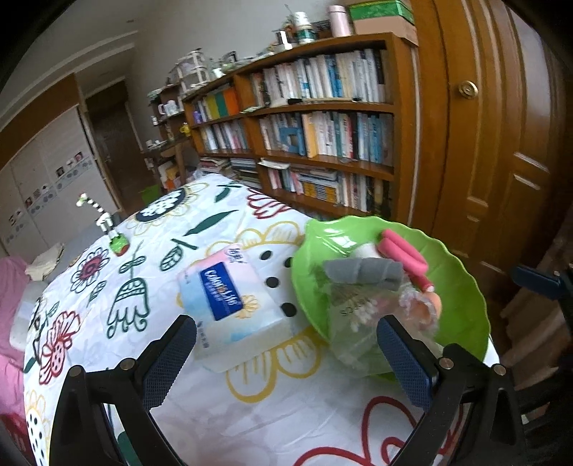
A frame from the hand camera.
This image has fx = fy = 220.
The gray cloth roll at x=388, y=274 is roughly 25 mm across.
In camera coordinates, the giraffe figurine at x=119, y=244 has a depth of 370 mm.
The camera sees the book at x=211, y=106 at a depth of 1267 mm.
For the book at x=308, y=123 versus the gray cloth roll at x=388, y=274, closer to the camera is the gray cloth roll.
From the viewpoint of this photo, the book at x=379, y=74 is 526 mm away.
